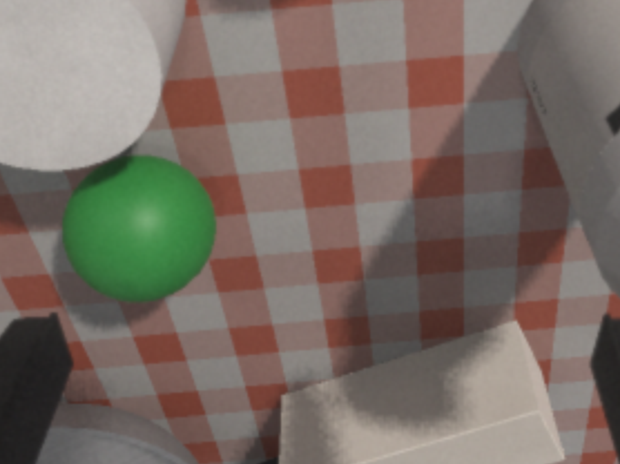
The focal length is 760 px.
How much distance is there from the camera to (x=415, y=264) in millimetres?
250

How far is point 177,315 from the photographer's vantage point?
267mm

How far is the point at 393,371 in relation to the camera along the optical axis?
0.913 feet

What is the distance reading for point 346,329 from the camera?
27.2cm

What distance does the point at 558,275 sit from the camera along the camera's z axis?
0.829ft

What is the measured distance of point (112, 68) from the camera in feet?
0.530

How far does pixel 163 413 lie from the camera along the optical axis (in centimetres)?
30.5

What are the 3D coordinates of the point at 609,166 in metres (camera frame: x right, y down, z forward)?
(0.055, -0.012, 0.135)

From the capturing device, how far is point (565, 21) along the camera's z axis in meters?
0.167
